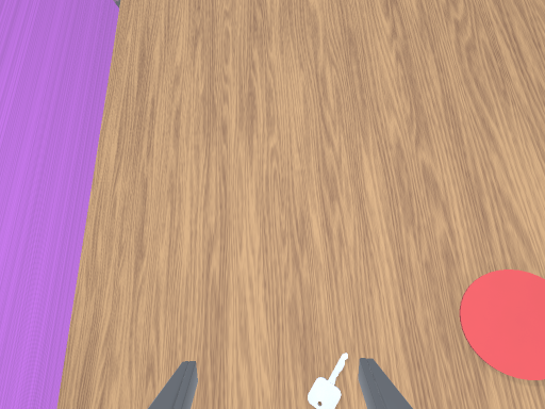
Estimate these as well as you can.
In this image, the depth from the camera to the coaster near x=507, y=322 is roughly 295 millimetres.
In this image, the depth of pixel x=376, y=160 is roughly 378 millimetres.
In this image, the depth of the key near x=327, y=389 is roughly 314 millimetres.
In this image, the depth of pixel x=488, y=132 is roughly 356 millimetres.
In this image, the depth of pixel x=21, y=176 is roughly 584 millimetres.
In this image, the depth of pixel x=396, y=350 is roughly 312 millimetres.
